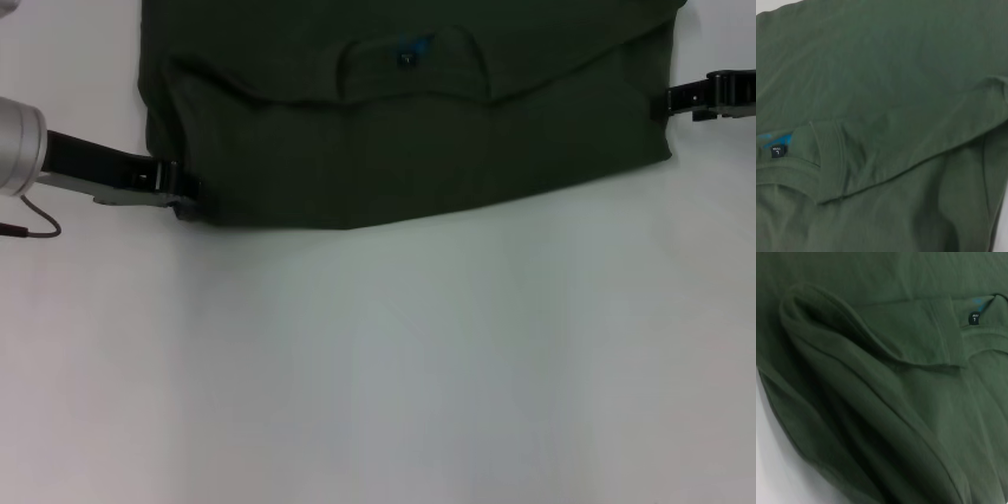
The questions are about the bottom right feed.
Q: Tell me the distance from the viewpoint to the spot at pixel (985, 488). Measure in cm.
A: 26.3 centimetres
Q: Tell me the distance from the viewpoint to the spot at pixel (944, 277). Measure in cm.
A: 35.7 centimetres
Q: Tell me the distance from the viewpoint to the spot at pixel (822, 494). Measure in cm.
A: 18.8 centimetres
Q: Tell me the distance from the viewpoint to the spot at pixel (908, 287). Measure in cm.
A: 30.8 centimetres
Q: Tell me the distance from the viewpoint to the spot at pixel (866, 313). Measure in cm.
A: 26.1 centimetres
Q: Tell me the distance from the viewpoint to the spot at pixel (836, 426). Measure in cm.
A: 20.4 centimetres
